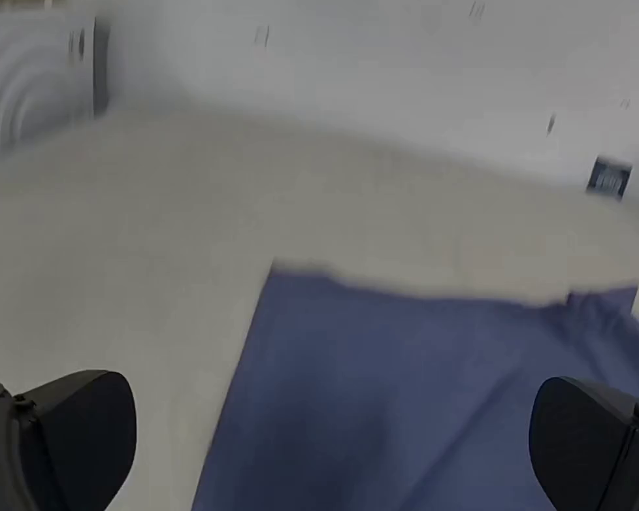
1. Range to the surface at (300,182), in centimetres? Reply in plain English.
Measured from the camera, the surface at (300,182) is 74.1 cm away.
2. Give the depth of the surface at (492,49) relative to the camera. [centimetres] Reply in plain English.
The camera is separated from the surface at (492,49) by 91.6 cm.
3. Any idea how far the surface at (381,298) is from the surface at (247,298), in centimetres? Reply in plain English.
The Euclidean distance from the surface at (381,298) to the surface at (247,298) measures 17.3 cm.
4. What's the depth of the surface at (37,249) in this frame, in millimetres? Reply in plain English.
Along the camera's viewing axis, the surface at (37,249) is 444 mm out.
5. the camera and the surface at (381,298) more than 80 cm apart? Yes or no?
No
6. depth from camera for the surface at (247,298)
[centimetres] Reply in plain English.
In this image, the depth of the surface at (247,298) is roughly 45.4 cm.
